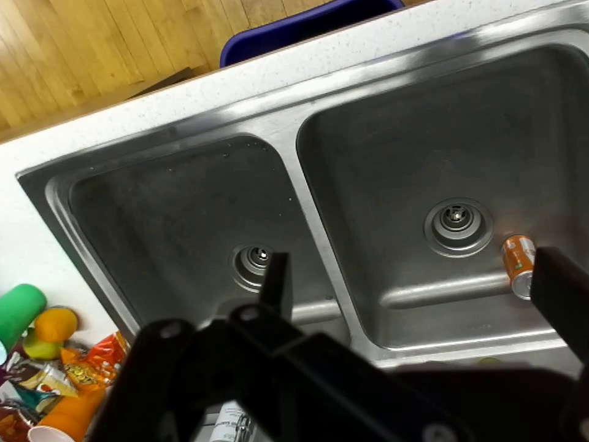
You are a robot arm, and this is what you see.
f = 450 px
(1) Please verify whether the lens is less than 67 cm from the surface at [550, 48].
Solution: yes
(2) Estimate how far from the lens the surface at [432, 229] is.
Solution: 72.8 cm
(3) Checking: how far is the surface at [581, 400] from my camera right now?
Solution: 7.3 cm
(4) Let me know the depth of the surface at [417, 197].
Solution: 70.3 cm
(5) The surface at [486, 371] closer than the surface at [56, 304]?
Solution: yes
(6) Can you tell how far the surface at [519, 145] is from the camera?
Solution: 62.2 cm
